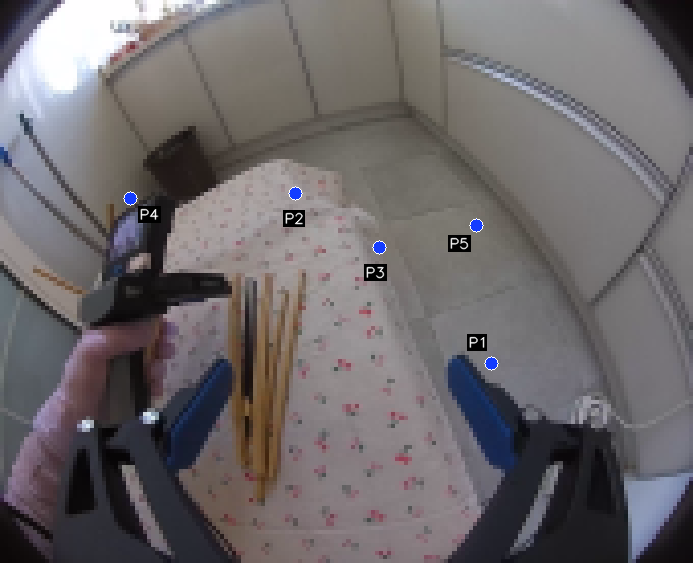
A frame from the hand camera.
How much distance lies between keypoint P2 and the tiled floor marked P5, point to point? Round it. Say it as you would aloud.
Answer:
fifty centimetres
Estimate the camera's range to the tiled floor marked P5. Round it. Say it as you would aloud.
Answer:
sixty-five centimetres
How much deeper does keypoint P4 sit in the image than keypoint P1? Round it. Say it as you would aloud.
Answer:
thirty-one centimetres
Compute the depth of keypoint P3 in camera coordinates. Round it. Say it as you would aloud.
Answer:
thirty-nine centimetres
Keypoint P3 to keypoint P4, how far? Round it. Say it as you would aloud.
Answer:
one hundred two centimetres
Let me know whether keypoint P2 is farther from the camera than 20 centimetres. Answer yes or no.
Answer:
yes
